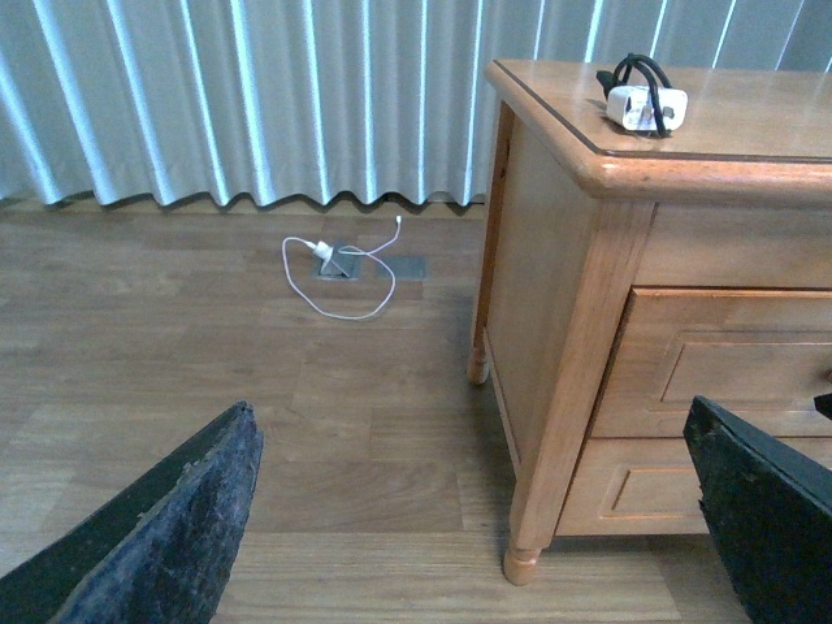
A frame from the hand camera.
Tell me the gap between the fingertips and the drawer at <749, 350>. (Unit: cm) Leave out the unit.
39
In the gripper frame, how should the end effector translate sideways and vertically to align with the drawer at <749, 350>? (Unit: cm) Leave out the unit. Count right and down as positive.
[25, 15]
